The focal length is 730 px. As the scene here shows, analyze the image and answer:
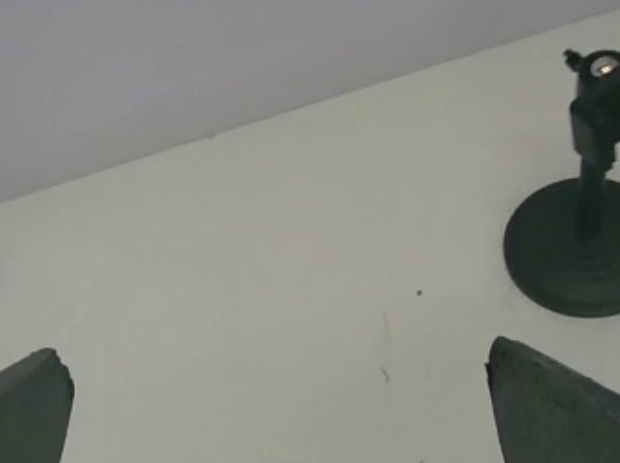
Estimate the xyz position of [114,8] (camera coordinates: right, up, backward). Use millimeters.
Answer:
(-158, 180, -591)

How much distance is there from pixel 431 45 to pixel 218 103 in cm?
19.9

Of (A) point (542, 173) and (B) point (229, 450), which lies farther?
(A) point (542, 173)

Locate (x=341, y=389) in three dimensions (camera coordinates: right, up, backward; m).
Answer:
(0.022, -0.112, -0.511)

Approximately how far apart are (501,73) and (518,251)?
19.9cm

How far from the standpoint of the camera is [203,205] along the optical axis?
0.650 meters

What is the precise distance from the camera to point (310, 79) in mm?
673

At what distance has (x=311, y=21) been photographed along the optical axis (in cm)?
62.9

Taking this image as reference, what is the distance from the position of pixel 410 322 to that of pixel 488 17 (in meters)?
0.295

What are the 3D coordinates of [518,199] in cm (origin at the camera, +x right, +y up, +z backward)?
(16.1, 2.4, -56.9)

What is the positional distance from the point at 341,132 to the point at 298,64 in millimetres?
72

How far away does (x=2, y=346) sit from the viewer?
61.4 centimetres

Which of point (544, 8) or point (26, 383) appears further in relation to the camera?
point (544, 8)

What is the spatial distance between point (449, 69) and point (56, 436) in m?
0.594

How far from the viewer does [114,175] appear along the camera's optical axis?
0.705 metres

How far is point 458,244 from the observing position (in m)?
0.558

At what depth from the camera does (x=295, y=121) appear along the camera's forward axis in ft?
2.242

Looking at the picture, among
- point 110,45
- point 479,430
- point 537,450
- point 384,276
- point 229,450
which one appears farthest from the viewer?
point 110,45

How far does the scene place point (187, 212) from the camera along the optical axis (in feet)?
2.136

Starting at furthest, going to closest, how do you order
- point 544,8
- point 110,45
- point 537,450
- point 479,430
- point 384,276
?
point 544,8
point 110,45
point 384,276
point 479,430
point 537,450

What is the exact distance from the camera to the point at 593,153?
1.344 feet

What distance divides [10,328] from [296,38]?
0.356 meters

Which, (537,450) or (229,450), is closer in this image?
(537,450)
